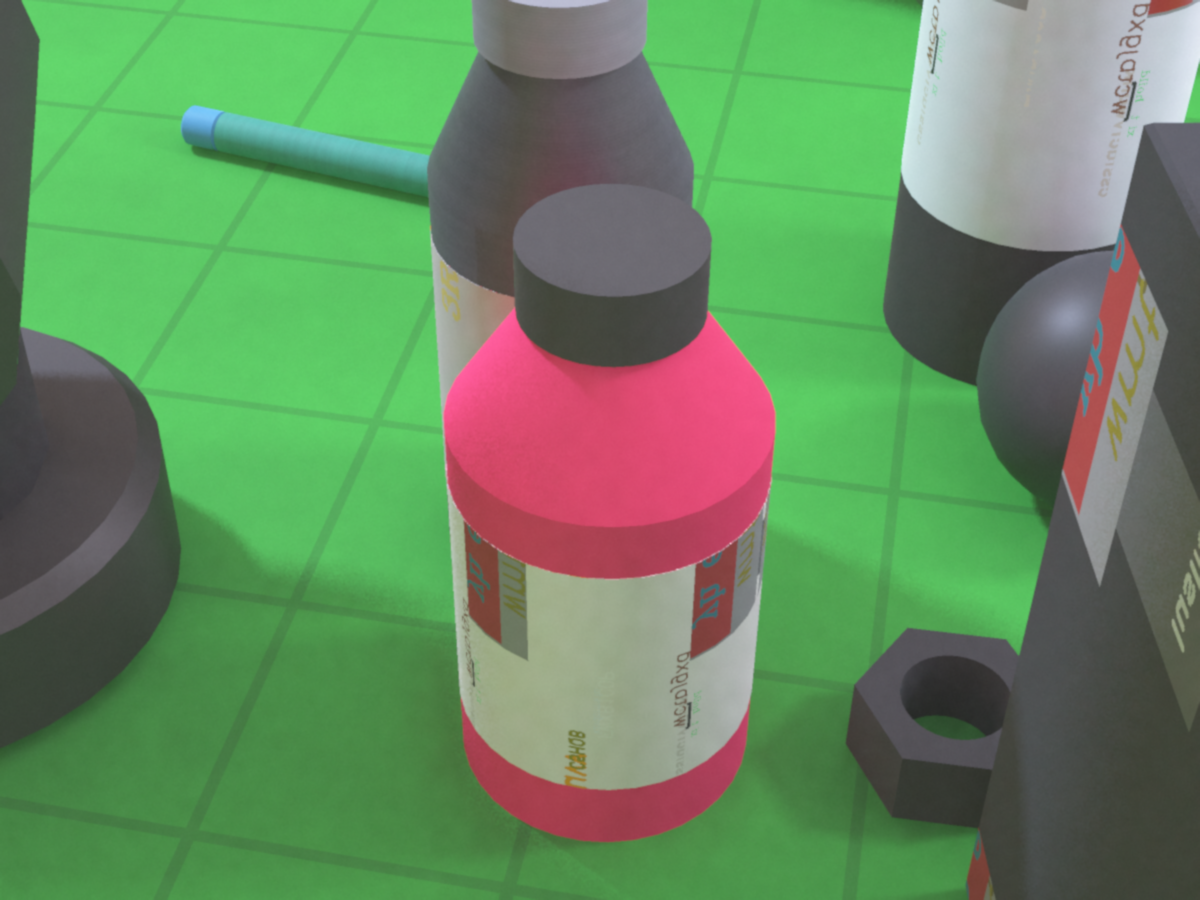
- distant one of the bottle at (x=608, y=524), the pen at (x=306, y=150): pen
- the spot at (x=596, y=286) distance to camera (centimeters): 26.4
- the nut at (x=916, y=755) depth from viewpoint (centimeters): 32.0
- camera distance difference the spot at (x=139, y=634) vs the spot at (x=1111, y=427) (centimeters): 12.0
